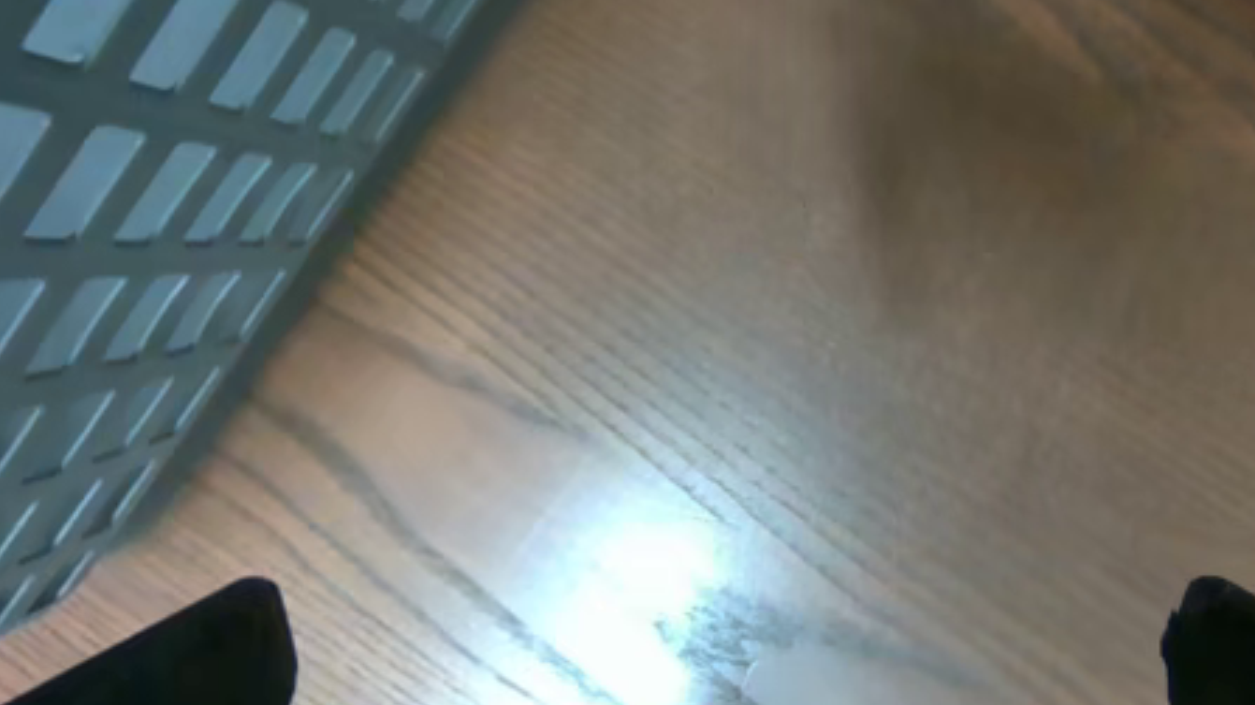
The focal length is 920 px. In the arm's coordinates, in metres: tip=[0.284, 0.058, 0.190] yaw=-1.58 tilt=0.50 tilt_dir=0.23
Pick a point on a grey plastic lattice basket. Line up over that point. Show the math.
Grey plastic lattice basket: pixel (167, 1)
Going straight down, the gripper lands at: (794, 437)
Offset right in the picture ≈ -0.108 m
Offset up in the picture ≈ 0.090 m
Picture right, in the arm's axes = (cos(yaw), sin(yaw)) = (cos(-1.58), sin(-1.58)) = (-0.009, -1.000)
Picture up, in the arm's axes = (-sin(yaw), cos(yaw)) = (1.000, -0.009)
Move = offset right × picture right + offset up × picture up = -0.108 × (-0.009, -1.000) + 0.090 × (1.000, -0.009) = (0.091, 0.107) m
Goal = tip + move = (0.284, 0.058) + (0.091, 0.107) = (0.375, 0.165) m
Distance to move = √(0.091² + 0.107²) = 0.140 m
Already lined up (within 0.02 m)? 0.140 ≥ 0.02, so no
